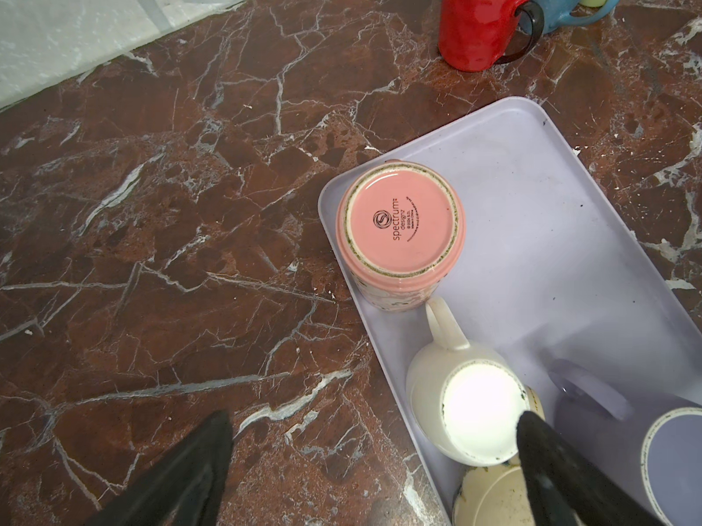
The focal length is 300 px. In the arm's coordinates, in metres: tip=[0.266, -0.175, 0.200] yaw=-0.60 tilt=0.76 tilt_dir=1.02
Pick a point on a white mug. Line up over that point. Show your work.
White mug: pixel (468, 410)
Spot straight below the gripper: (385, 383)
Error right in the picture ≈ 0.051 m
Error up in the picture ≈ -0.007 m
Picture right, in the arm's axes = (cos(yaw), sin(yaw)) = (cos(-0.60), sin(-0.60)) = (0.825, -0.565)
Picture up, in the arm's axes = (-sin(yaw), cos(yaw)) = (0.565, 0.825)
Move = error right × picture right + error up × picture up = 0.051 × (0.825, -0.565) + (-0.007) × (0.565, 0.825) = (0.038, -0.035) m
Target = tip + move = (0.266, -0.175) + (0.038, -0.035) = (0.304, -0.210) m
Length of the move = √(0.038² + (-0.035)²) = 0.052 m
Lined up already (within 0.02 m)? 0.052 ≥ 0.02, so no
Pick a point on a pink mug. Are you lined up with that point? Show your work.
Pink mug: pixel (399, 222)
Spot straight below the gripper: (385, 383)
Error right in the picture ≈ 0.013 m
Error up in the picture ≈ 0.101 m
Picture right, in the arm's axes = (cos(yaw), sin(yaw)) = (cos(-0.60), sin(-0.60)) = (0.825, -0.565)
Picture up, in the arm's axes = (-sin(yaw), cos(yaw)) = (0.565, 0.825)
Move = error right × picture right + error up × picture up = 0.013 × (0.825, -0.565) + 0.101 × (0.565, 0.825) = (0.068, 0.076) m
Target = tip + move = (0.266, -0.175) + (0.068, 0.076) = (0.334, -0.099) m
Length of the move = √(0.068² + 0.076²) = 0.102 m
Lined up (within 0.02 m)? 0.102 ≥ 0.02, so no
